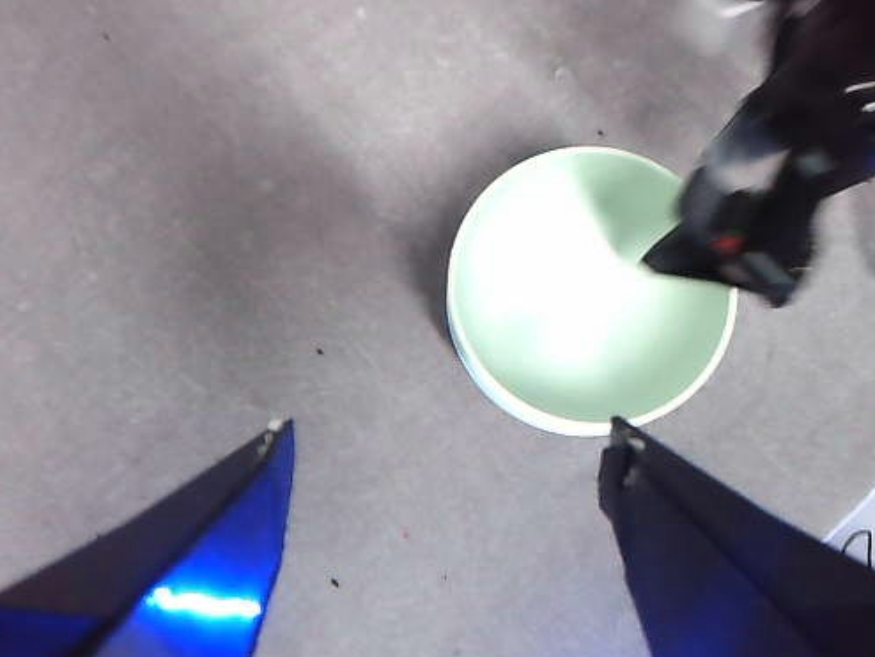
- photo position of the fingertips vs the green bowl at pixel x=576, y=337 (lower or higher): lower
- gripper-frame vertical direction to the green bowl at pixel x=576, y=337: down
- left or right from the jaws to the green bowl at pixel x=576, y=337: right
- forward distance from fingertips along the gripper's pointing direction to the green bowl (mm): 299
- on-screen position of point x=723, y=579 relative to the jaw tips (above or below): below
